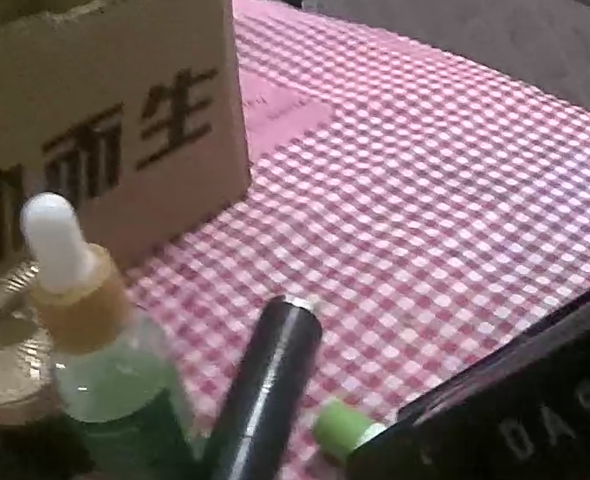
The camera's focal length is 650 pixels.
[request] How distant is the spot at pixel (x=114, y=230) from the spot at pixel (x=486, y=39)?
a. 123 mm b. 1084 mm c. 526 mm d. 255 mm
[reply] c
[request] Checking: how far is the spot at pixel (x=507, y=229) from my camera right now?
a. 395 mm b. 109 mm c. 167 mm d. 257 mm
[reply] d
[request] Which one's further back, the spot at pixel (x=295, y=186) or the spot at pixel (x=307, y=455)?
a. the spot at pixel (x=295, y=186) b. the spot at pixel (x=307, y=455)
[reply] a
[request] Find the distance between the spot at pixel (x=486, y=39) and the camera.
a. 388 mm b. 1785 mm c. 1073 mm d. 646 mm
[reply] d
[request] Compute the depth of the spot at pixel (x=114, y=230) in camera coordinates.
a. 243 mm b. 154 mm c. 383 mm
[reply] a
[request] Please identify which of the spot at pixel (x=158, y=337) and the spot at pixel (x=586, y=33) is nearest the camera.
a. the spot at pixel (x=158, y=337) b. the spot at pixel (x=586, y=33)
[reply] a
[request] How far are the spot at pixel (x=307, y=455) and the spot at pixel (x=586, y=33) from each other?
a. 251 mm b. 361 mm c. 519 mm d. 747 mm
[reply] c
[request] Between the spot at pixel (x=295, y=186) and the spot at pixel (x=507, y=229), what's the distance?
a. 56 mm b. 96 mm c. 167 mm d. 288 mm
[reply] b
